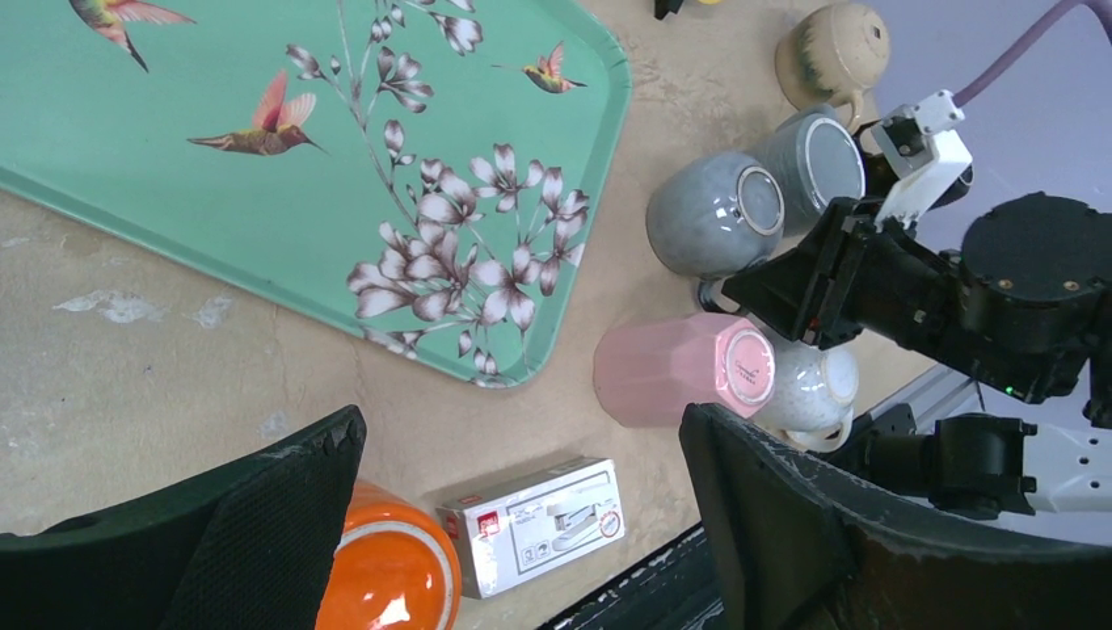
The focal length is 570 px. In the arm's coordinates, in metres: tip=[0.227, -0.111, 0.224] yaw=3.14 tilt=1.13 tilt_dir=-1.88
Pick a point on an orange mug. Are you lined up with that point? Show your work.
Orange mug: pixel (391, 589)
Where the gripper would land if lowered straight down: (351, 426)
Error right in the picture ≈ 0.004 m
Error up in the picture ≈ -0.072 m
Picture right, in the arm's axes = (cos(yaw), sin(yaw)) = (cos(3.14), sin(3.14)) = (-1.000, 0.002)
Picture up, in the arm's axes = (-sin(yaw), cos(yaw)) = (-0.002, -1.000)
Move = error right · picture right + error up · picture up = 0.004 · (-1.000, 0.002) + (-0.072) · (-0.002, -1.000) = (-0.004, 0.072) m
New position = tip + move = (0.227, -0.111) + (-0.004, 0.072) = (0.223, -0.039) m
Distance to move = √((-0.004)² + 0.072²) = 0.072 m
Lined up (within 0.02 m)? 0.072 ≥ 0.02, so no
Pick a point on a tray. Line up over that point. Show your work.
Tray: pixel (349, 151)
Where the gripper would land if lowered straight down: (351, 426)
Error right in the picture ≈ -0.015 m
Error up in the picture ≈ 0.162 m
Picture right, in the arm's axes = (cos(yaw), sin(yaw)) = (cos(3.14), sin(3.14)) = (-1.000, 0.002)
Picture up, in the arm's axes = (-sin(yaw), cos(yaw)) = (-0.002, -1.000)
Move = error right · picture right + error up · picture up = -0.015 · (-1.000, 0.002) + 0.162 · (-0.002, -1.000) = (0.015, -0.162) m
New position = tip + move = (0.227, -0.111) + (0.015, -0.162) = (0.242, -0.273) m
Distance to move = √(0.015² + (-0.162)²) = 0.163 m
Lined up before the move (within 0.02 m)? 0.163 ≥ 0.02, so no
